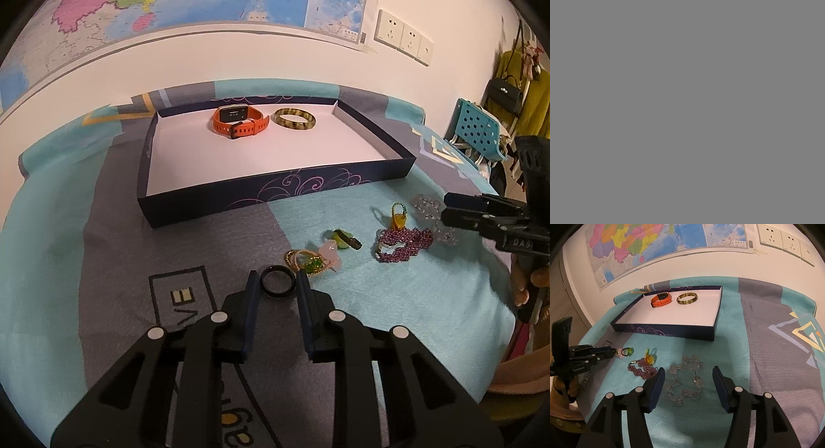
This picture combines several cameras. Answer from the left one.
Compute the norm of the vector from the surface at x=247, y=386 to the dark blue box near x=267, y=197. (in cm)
13.7cm.
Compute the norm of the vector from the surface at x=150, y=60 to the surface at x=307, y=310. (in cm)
38.7cm.
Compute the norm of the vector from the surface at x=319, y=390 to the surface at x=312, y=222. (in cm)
12.2cm.
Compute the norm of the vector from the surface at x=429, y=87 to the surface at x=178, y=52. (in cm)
69.5cm.
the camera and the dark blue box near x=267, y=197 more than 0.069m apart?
Yep.
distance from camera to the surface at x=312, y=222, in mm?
168mm.
